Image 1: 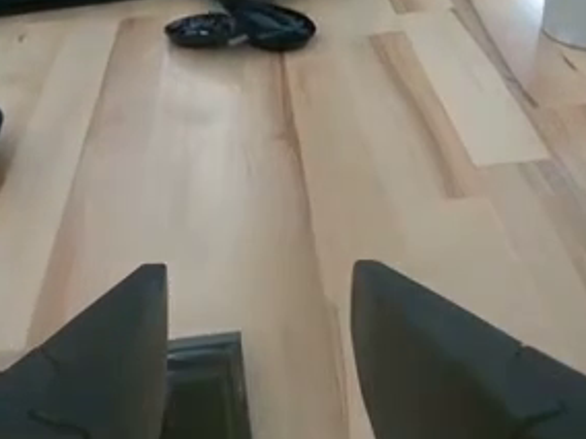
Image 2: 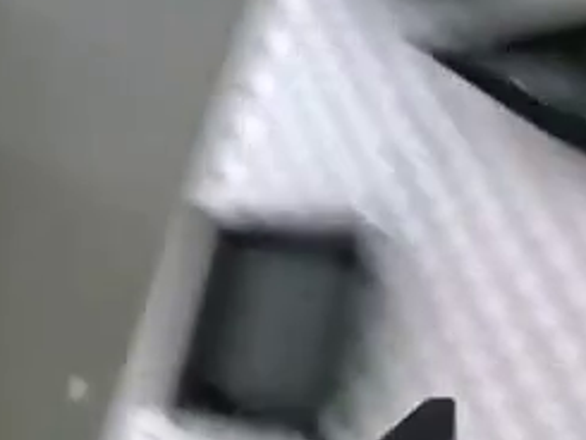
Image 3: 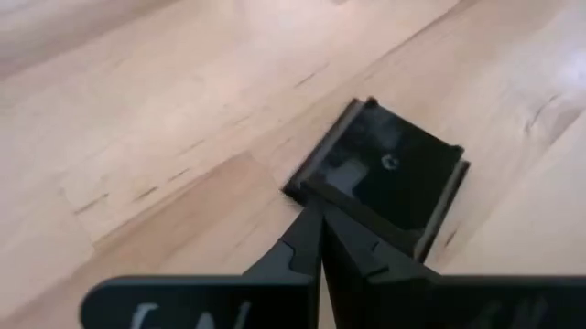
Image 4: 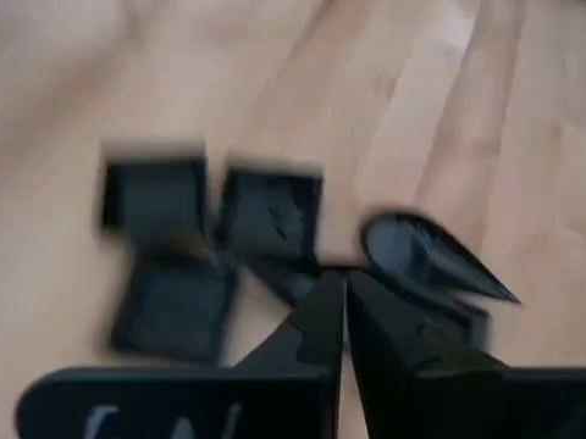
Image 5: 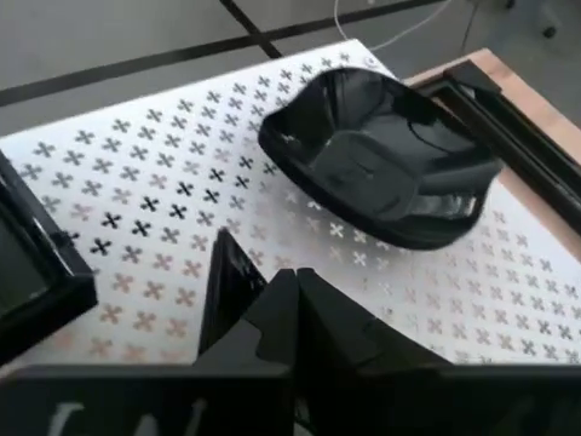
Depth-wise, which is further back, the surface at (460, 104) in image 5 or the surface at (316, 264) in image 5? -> The surface at (460, 104) in image 5
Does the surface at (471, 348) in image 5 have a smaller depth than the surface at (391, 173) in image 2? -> Yes
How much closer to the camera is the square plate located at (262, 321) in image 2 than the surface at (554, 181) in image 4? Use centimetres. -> 6.7 centimetres
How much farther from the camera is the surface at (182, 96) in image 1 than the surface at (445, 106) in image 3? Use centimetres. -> 31.5 centimetres
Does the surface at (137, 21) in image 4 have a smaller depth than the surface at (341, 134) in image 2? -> No
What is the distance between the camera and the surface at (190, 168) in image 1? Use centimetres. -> 40.1 centimetres
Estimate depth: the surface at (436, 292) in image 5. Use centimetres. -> 17.0 centimetres
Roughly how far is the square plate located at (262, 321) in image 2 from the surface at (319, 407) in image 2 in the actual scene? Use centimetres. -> 3.2 centimetres
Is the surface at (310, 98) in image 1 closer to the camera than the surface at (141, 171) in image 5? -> No
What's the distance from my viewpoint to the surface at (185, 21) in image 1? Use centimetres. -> 53.3 centimetres
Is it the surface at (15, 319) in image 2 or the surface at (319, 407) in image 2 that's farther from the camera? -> The surface at (15, 319) in image 2
